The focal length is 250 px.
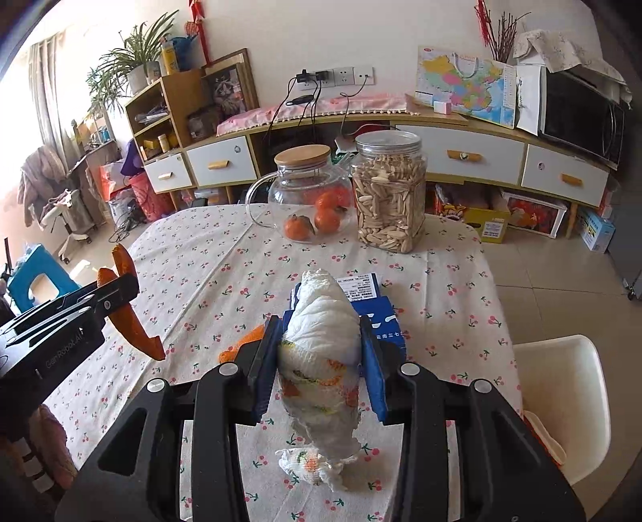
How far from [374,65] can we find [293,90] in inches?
14.90

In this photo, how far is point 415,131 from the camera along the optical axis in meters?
0.68

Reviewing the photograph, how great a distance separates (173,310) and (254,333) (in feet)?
0.51

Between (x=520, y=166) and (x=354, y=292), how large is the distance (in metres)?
0.82

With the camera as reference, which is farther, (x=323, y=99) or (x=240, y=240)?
(x=323, y=99)

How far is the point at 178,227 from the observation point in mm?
500

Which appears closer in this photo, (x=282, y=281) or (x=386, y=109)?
(x=282, y=281)

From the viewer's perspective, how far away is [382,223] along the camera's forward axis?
0.32 meters

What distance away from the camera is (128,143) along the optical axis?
3.395ft

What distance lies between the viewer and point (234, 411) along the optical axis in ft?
0.20

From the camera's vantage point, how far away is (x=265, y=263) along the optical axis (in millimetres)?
357

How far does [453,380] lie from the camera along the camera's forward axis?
0.19m

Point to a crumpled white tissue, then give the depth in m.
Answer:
[321,346], 0.093 m

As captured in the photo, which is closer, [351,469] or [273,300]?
[351,469]

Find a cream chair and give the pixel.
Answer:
(561, 394)

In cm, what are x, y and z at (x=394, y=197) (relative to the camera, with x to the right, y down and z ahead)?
(9.0, -8.0, 29.0)

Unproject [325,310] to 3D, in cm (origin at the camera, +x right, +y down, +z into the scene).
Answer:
(0.2, 2.1, 10.6)

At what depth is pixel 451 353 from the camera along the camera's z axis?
0.21 m

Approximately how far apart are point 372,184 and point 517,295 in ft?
2.09
